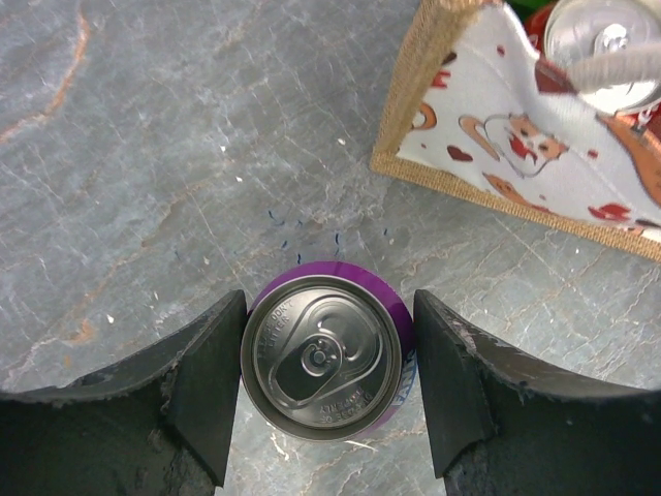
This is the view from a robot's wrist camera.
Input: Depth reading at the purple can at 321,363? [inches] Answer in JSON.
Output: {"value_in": 5.2}
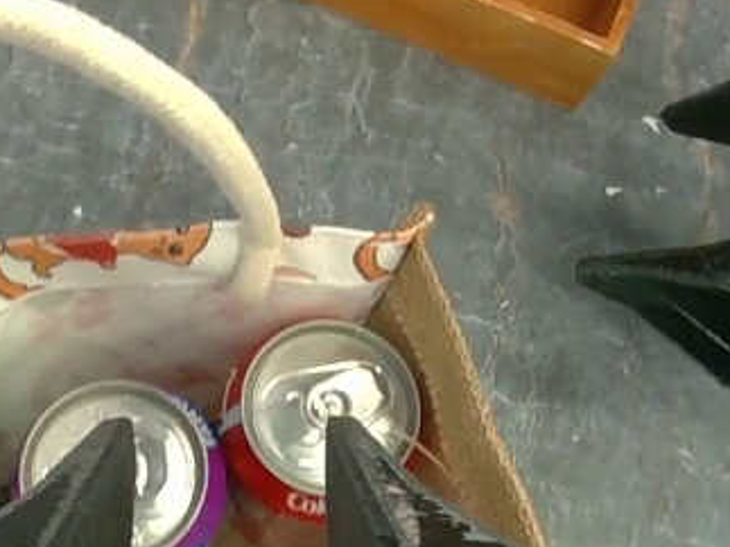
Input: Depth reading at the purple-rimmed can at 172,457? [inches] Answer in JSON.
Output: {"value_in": 9.8}
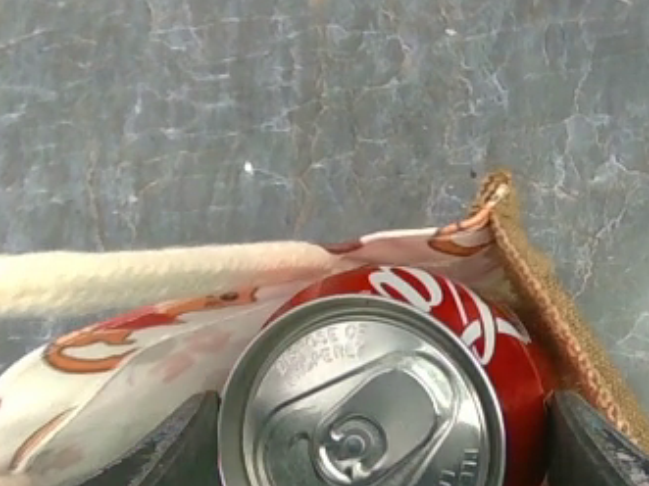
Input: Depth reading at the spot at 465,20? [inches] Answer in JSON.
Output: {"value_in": 13.1}
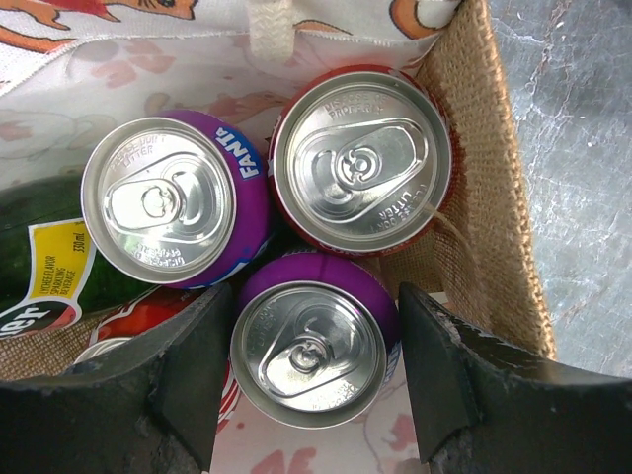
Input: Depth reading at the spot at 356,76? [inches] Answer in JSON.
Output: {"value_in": 4.5}
